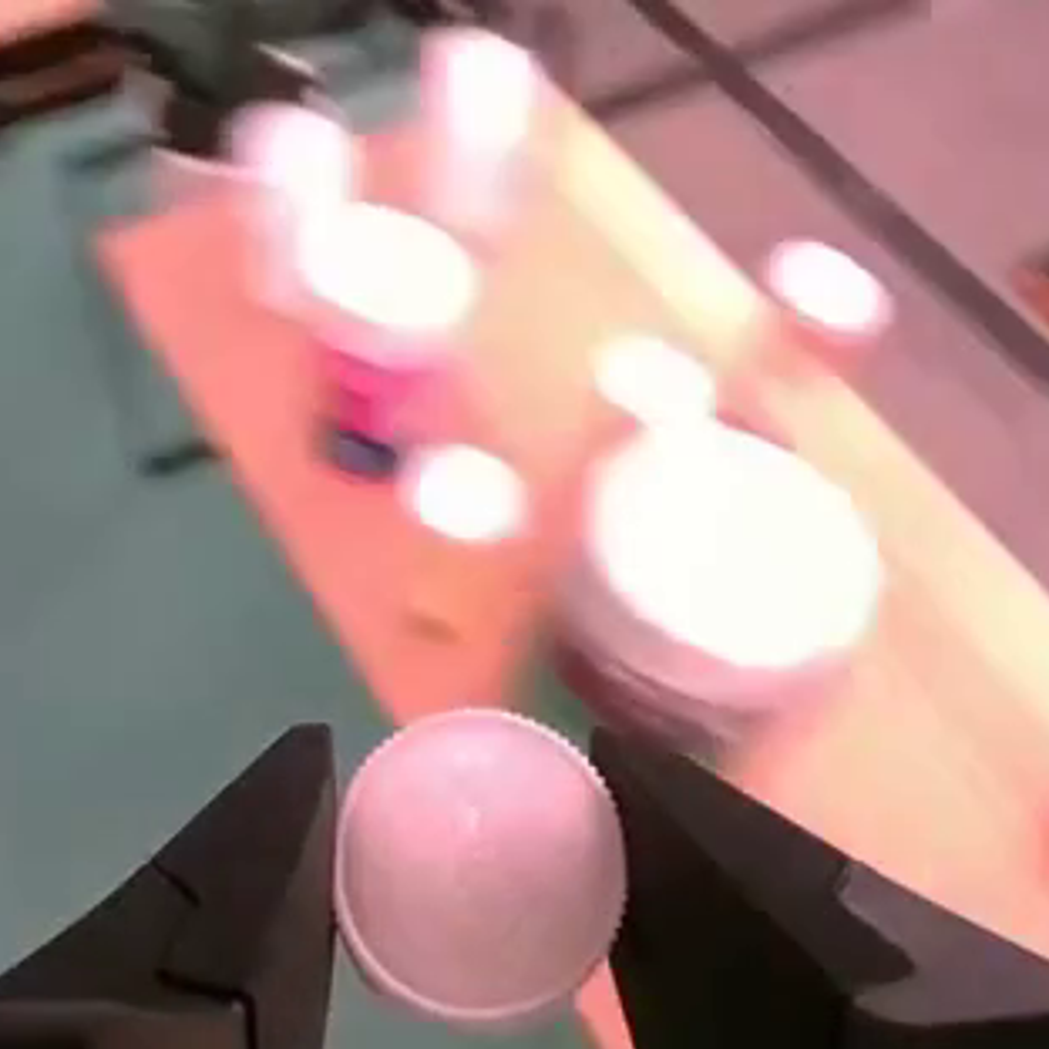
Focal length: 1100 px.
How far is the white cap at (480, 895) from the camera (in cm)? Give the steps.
Physical size ≈ 2.7 cm
Endpoints: (480, 711), (480, 1027)
Size in the image = 1027 - 711 = 316 px
Distance = focal length · physical size / size in the image = 1100 · 2.7 / 316 = 9.4 cm
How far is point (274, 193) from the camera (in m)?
0.345
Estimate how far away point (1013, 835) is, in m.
0.303
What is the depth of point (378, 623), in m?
0.323
